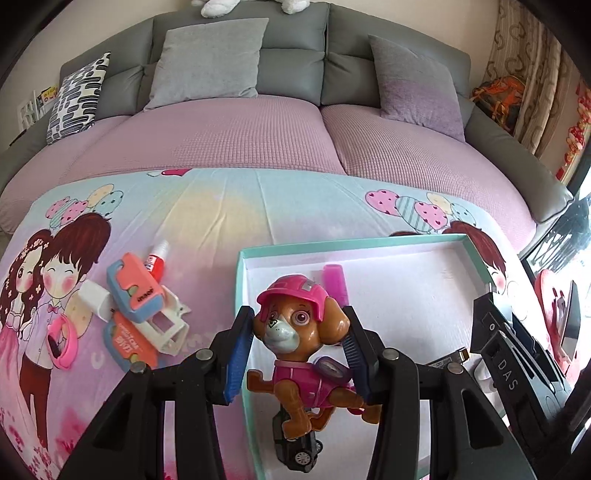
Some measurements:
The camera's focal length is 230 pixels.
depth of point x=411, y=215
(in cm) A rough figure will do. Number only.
30

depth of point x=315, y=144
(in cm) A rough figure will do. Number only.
44

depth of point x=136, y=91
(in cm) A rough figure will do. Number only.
61

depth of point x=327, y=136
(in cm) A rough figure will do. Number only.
50

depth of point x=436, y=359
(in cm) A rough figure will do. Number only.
17

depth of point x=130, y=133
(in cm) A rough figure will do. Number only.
43

